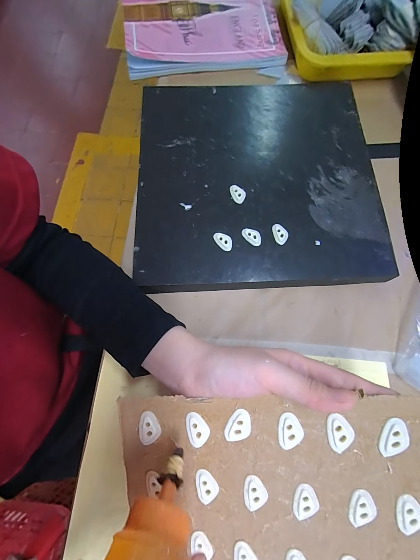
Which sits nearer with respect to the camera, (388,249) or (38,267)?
(38,267)

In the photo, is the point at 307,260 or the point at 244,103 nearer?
the point at 307,260

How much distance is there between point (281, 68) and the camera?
0.37 m

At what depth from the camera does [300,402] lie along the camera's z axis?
154 mm

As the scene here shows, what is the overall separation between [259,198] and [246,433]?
250mm

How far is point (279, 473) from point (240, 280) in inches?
6.70

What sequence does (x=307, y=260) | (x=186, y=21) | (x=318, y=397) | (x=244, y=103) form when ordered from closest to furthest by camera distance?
(x=318, y=397) < (x=307, y=260) < (x=244, y=103) < (x=186, y=21)

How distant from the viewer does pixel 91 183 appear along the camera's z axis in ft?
3.65

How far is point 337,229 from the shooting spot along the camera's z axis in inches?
11.26

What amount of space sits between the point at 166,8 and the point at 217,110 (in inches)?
8.46

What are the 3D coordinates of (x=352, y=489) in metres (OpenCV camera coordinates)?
(0.097, 0.142, 0.162)

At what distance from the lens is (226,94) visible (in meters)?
0.34

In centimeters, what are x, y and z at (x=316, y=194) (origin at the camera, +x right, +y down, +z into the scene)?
(13.3, -10.6, 29.7)

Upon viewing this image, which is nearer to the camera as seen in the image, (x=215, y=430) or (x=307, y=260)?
(x=215, y=430)

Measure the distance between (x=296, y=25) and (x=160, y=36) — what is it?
0.20 meters

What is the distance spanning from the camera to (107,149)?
1.17 m

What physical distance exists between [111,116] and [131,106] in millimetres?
120

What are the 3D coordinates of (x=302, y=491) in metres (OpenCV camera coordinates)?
(0.064, 0.147, 0.166)

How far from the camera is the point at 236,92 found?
1.111 ft

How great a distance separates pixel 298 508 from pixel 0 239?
31.9cm

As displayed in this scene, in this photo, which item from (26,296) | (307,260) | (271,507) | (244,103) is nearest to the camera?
(271,507)

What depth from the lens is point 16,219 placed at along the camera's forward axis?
21.5cm

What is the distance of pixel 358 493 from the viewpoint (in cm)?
16.1
